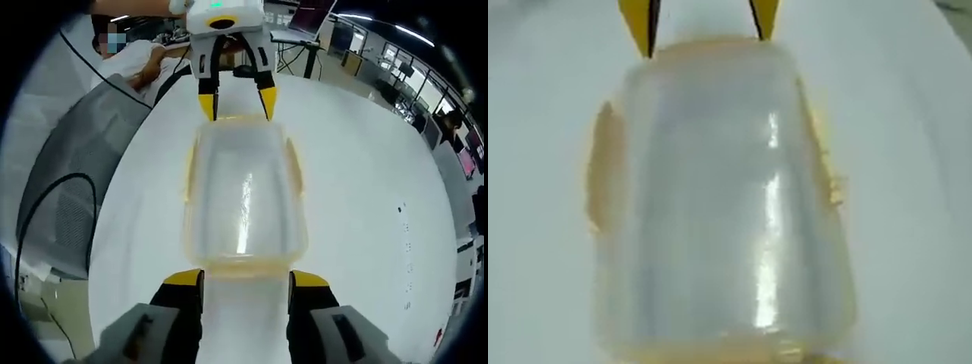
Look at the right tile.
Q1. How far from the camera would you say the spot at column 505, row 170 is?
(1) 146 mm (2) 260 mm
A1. (2)

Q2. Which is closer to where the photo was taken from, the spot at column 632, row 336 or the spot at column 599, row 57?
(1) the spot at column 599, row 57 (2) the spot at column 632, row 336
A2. (2)

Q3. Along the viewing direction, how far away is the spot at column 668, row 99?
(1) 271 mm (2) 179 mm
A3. (1)

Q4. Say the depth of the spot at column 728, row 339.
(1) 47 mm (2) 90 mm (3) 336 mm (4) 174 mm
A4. (4)

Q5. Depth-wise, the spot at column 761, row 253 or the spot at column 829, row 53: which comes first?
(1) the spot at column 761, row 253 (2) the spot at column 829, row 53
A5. (1)

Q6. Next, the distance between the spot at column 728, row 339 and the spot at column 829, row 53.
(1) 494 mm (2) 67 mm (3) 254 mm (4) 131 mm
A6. (3)

